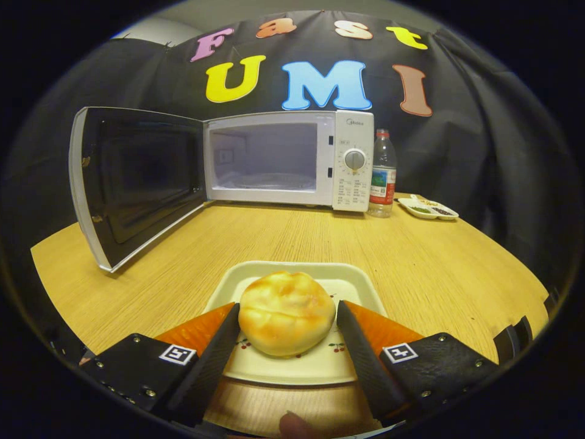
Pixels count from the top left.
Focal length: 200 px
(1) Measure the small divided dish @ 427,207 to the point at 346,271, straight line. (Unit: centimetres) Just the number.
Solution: 40.5
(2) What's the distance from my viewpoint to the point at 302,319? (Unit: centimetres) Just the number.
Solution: 11.1
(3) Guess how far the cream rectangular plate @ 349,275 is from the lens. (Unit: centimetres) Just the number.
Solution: 21.1
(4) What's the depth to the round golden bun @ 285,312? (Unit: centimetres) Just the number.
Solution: 11.4
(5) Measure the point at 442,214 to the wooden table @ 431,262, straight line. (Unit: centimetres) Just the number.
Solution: 25.4
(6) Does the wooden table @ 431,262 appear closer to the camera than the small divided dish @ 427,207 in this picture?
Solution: Yes
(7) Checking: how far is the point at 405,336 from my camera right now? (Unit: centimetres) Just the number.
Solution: 7.7
